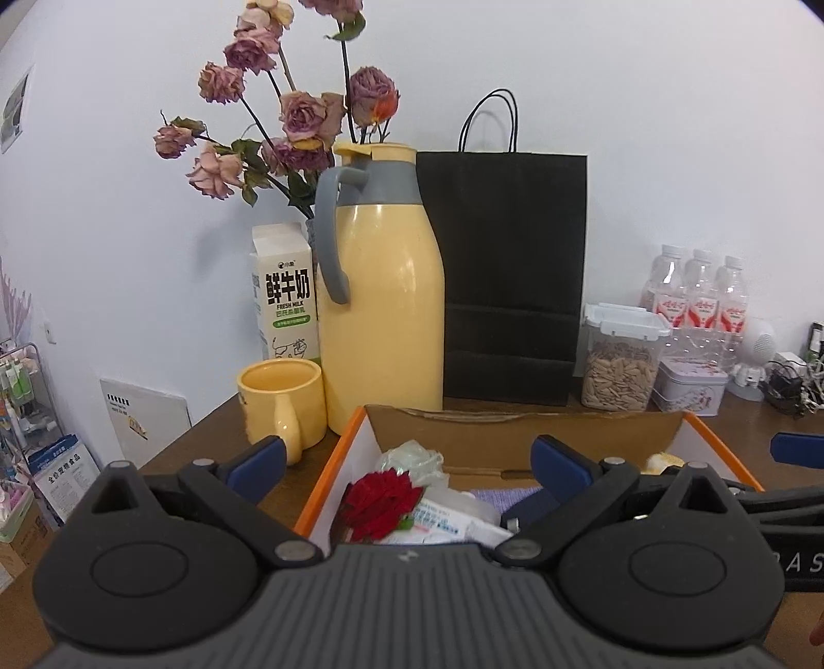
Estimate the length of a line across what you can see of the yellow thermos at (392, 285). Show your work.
True span ≈ 13.2 cm
Edge pixels: (316, 289), (444, 283)
Span in pixels = √((444 - 316)² + (289 - 283)²) = 128 px
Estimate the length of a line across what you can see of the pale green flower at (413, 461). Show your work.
True span ≈ 5.3 cm
Edge pixels: (387, 450), (448, 478)
Span in pixels = √((448 - 387)² + (478 - 450)²) = 67 px
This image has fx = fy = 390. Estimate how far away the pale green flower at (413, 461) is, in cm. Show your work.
Depth = focal length · true span / span in pixels = 390 · 5.3 / 67 = 30.9 cm
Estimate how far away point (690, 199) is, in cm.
45.8
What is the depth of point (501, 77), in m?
0.475
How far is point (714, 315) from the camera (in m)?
0.457
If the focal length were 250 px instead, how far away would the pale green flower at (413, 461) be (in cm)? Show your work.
Depth = focal length · true span / span in pixels = 250 · 5.3 / 67 = 19.8 cm
